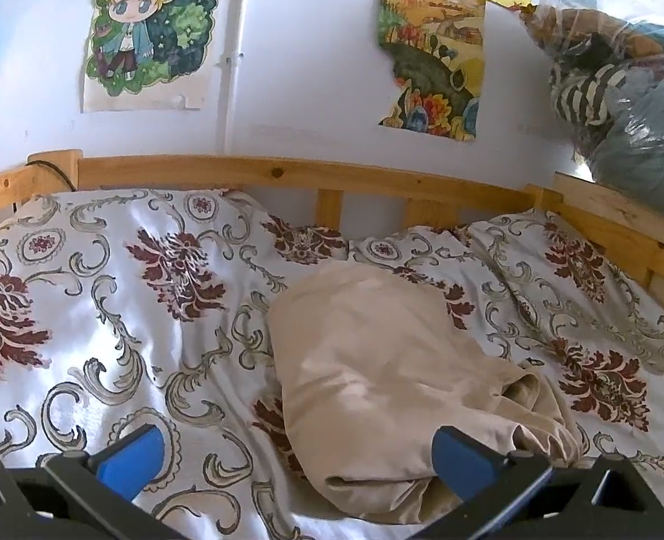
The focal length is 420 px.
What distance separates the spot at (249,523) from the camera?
24.9 centimeters
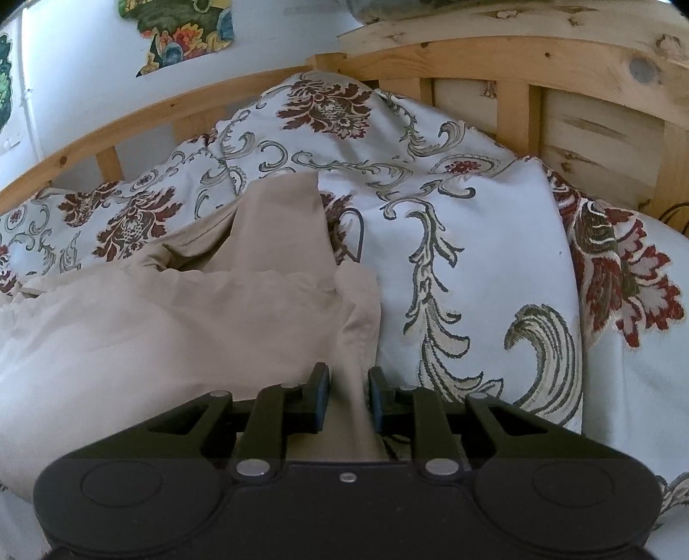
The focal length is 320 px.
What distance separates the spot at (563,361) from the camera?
10.2 centimeters
